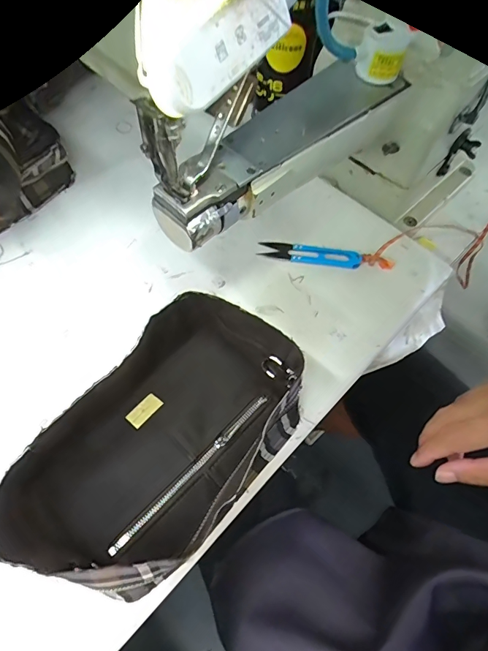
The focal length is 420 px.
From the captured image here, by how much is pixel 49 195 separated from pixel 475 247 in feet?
1.59

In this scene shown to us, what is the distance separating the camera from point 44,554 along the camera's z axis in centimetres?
25.3

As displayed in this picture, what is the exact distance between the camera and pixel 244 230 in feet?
1.45

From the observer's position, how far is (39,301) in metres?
0.41

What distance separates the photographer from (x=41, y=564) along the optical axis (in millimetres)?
241

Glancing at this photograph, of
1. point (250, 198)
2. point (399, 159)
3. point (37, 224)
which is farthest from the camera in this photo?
point (37, 224)

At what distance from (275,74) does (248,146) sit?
0.799 ft

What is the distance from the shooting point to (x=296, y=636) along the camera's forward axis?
338 mm

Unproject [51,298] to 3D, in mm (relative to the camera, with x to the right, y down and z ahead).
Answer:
(-188, -27, 410)

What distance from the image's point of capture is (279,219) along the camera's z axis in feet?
1.50

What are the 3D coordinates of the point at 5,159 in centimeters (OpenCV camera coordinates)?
(-21.3, -14.9, 37.6)

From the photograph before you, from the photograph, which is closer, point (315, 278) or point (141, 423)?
point (141, 423)

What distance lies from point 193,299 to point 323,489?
2.898ft

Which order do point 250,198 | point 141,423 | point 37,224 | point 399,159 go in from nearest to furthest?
1. point 250,198
2. point 141,423
3. point 399,159
4. point 37,224

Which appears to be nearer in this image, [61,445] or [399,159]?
[61,445]

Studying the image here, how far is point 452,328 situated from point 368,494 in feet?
1.75

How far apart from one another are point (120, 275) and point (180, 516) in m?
0.23

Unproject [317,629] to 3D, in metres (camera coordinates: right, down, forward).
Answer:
(0.060, 0.247, 0.342)

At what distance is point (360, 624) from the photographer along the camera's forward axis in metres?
0.35

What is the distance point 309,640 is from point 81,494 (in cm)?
21.6

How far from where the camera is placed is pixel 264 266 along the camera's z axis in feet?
1.37

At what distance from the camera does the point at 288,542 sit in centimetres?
40.9
